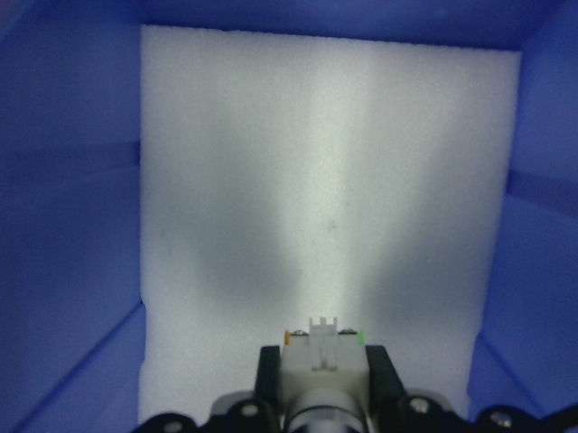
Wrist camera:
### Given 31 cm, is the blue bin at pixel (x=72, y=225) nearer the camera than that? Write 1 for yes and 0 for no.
1

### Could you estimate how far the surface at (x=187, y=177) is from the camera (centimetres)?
22.6 cm

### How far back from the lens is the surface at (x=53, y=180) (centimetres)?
15.5 cm

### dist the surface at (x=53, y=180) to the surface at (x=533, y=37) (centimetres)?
21.8 cm

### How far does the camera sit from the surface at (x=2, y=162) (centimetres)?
12.9 cm

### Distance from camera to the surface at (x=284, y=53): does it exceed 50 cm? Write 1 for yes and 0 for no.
0

